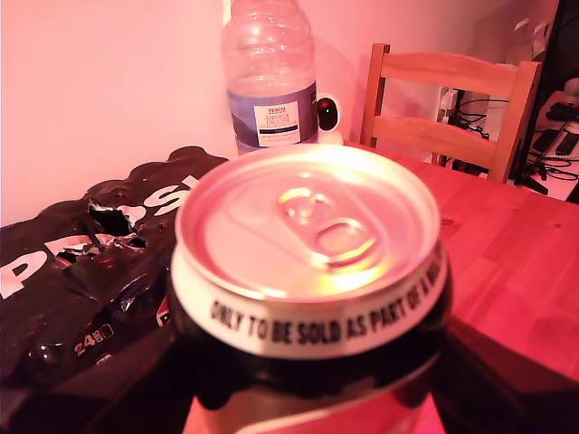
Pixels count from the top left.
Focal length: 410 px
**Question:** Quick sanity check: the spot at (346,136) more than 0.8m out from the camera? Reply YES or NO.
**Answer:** YES

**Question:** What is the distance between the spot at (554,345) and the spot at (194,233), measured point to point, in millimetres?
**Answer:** 483mm

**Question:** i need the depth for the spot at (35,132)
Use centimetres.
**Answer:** 52.7cm

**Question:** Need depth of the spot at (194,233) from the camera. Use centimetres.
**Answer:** 8.2cm

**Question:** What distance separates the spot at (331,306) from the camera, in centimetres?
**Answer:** 6.8cm

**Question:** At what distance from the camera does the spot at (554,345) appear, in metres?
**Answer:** 0.440m

